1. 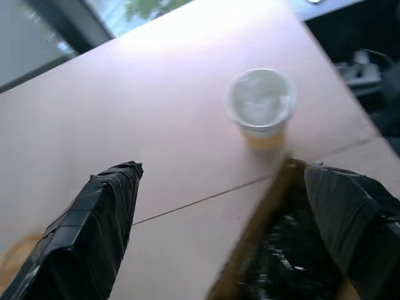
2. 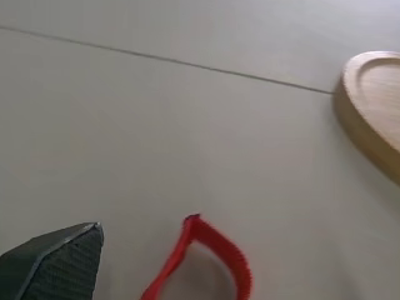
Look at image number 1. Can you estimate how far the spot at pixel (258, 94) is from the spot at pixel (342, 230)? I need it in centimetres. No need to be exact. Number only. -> 24
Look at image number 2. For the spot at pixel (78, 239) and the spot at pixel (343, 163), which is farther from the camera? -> spot at pixel (343, 163)
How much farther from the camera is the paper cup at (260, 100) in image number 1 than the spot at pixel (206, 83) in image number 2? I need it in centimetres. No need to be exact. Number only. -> 7
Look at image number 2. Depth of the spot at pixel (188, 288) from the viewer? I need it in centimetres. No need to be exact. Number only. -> 13
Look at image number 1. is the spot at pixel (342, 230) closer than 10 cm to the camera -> Yep
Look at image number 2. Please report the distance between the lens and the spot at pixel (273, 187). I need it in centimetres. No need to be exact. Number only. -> 18
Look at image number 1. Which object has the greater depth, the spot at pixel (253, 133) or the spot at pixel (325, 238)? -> spot at pixel (253, 133)
